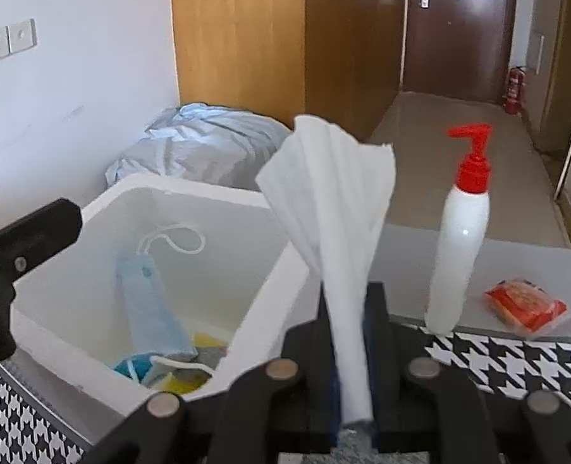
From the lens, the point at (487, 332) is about 33 cm away.
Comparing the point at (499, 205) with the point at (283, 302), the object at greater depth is the point at (499, 205).
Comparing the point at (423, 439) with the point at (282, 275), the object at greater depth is the point at (282, 275).
